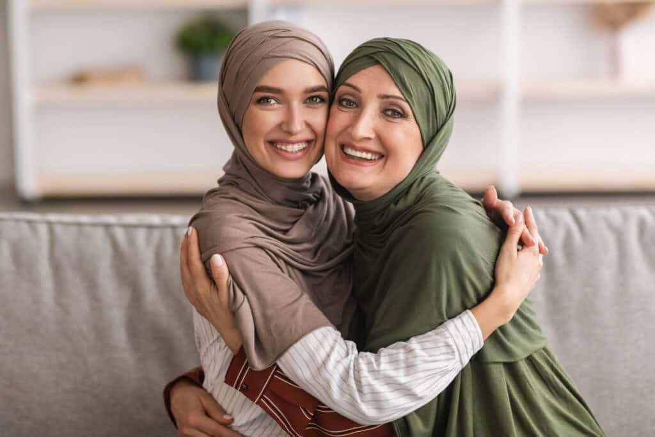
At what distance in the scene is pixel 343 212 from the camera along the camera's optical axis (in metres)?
1.62

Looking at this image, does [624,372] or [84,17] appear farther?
[84,17]

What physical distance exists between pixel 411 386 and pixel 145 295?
0.77 meters

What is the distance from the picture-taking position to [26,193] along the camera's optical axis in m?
5.07

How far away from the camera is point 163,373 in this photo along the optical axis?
1742 mm

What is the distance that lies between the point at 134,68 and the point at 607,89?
10.0 feet

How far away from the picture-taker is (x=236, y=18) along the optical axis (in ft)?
17.4

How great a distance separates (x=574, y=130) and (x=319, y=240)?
4325 mm

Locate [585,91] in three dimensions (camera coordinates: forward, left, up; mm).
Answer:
(4918, -1605, 792)

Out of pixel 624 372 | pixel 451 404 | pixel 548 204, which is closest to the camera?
pixel 451 404

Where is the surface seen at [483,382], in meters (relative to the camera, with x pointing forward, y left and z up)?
(1.34, -0.26, -0.28)

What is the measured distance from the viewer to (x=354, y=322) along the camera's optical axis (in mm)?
1493

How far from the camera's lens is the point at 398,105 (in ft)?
4.43

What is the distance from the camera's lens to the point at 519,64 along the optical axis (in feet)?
17.8

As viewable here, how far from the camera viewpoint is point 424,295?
1.26 meters

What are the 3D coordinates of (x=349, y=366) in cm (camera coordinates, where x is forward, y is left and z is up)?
(124, -3, -23)

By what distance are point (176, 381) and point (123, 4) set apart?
388cm

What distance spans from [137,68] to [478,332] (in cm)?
444

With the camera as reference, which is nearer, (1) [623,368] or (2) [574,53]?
(1) [623,368]

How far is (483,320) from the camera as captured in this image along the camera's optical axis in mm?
1271

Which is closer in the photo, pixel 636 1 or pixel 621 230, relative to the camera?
pixel 621 230

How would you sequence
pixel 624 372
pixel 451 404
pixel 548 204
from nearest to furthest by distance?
1. pixel 451 404
2. pixel 624 372
3. pixel 548 204

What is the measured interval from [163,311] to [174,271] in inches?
3.7
